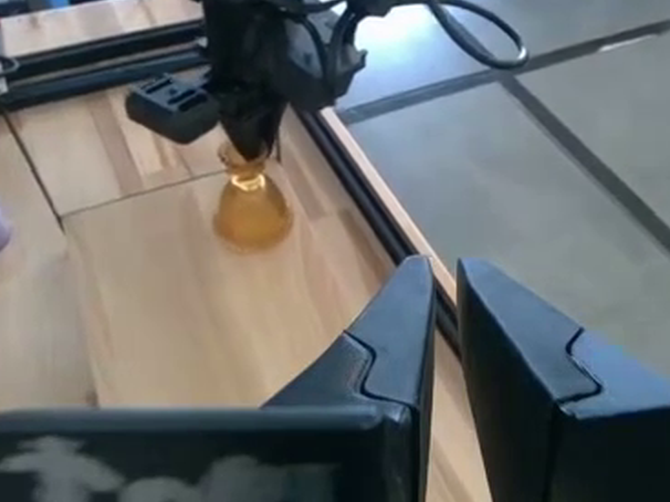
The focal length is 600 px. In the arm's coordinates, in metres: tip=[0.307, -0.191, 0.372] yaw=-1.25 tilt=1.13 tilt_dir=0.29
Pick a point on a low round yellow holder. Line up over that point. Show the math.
Low round yellow holder: at (254, 218)
Where the gripper would land: below the picture
Offset right in the picture ≈ -0.113 m
Offset up in the picture ≈ 0.267 m
Picture right, in the arm's axes = (cos(yaw), sin(yaw)) = (cos(-1.25), sin(-1.25)) = (0.315, -0.949)
Picture up, in the arm's axes = (-sin(yaw), cos(yaw)) = (0.949, 0.315)
Move = offset right × picture right + offset up × picture up = -0.113 × (0.315, -0.949) + 0.267 × (0.949, 0.315) = (0.218, 0.191) m
Target = tip + move = (0.307, -0.191) + (0.218, 0.191) = (0.525, 0.000) m
Distance to move = √(0.218² + 0.191²) = 0.290 m
Lined up before the move (within 0.02 m)? 0.290 ≥ 0.02, so no
